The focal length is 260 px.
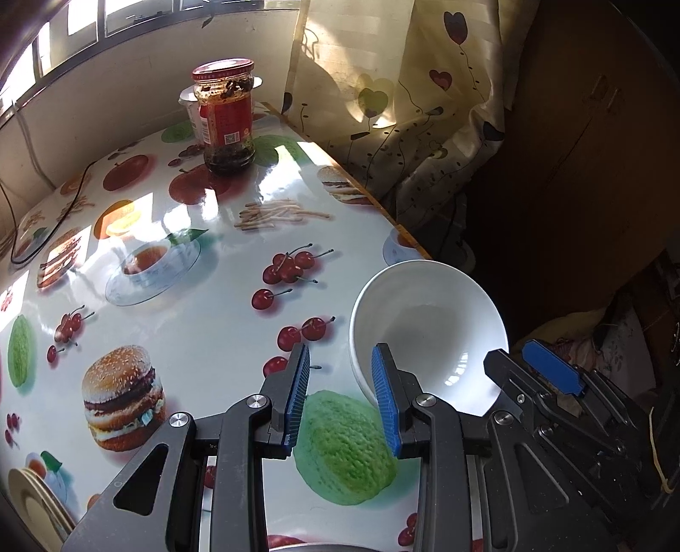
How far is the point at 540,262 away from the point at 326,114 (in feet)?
2.484

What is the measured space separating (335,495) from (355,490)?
14 millimetres

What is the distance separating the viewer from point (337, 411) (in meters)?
0.171

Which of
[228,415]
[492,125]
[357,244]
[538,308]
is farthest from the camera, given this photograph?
[538,308]

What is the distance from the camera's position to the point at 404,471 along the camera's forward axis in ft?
0.499

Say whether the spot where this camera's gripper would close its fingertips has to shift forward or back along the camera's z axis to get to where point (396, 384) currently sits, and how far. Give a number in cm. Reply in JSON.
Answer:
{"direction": "back", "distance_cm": 4.4}

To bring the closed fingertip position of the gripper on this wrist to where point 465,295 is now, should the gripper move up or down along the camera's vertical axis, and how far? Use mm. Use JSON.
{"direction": "up", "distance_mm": 28}

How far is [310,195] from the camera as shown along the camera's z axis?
27.1 centimetres

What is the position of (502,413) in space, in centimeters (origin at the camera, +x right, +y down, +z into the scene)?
(5.2, 4.1, 6.4)

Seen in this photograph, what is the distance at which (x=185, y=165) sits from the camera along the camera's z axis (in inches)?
10.96

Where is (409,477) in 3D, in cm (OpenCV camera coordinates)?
(5.3, 14.2, 15.0)

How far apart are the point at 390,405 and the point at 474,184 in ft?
2.858

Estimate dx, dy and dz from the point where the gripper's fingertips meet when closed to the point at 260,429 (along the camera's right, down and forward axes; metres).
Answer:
(-0.024, 0.011, -0.060)

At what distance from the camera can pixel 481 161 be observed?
392 millimetres

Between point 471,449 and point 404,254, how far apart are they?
204mm

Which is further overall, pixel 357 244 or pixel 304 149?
pixel 304 149

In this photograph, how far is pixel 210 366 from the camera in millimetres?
171

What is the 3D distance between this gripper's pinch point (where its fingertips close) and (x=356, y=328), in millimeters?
18

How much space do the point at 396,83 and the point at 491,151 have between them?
0.216m

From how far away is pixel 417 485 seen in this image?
0.482 ft

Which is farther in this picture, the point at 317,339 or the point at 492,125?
the point at 492,125

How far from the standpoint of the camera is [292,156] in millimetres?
306

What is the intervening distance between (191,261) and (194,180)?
0.127 meters

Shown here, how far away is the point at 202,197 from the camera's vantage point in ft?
0.827

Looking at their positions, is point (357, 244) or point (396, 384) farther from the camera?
point (357, 244)

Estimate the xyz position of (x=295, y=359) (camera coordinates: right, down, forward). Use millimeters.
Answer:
(-18, 32, 108)

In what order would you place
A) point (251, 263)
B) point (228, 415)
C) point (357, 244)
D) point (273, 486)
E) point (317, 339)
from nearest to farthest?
point (228, 415)
point (273, 486)
point (317, 339)
point (251, 263)
point (357, 244)
